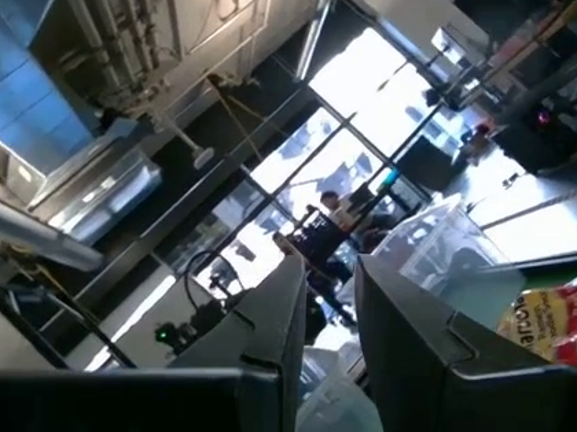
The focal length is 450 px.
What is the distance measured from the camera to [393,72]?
441.9 centimetres

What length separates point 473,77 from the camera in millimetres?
3745

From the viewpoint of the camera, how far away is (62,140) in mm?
2580

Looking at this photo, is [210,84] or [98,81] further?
[210,84]

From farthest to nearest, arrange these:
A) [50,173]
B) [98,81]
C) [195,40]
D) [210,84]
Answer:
[210,84] → [195,40] → [98,81] → [50,173]

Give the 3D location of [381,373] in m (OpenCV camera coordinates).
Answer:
(0.018, 0.030, 0.086)

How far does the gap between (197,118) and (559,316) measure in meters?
4.225

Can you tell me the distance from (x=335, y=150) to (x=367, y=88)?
28.04 inches

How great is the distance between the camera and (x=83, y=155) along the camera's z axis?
2910 mm

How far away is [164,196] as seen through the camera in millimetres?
4071

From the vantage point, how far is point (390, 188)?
414.6 cm

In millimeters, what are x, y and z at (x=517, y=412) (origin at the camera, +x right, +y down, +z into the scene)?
(23, 20, 44)

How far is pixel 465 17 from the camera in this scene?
12.662ft

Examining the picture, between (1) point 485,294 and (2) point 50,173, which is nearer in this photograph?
(1) point 485,294

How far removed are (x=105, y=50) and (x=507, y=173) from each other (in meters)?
3.267

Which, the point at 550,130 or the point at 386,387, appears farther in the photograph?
the point at 550,130

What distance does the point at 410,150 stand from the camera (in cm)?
423.6

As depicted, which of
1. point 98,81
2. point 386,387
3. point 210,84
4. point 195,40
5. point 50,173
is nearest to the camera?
point 386,387

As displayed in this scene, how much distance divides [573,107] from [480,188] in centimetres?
96.3

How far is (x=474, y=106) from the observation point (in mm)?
3778

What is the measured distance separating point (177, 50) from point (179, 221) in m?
1.486

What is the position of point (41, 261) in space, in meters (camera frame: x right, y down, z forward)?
(-1.893, 0.346, 3.455)

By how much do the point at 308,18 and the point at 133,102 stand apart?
84.24 inches
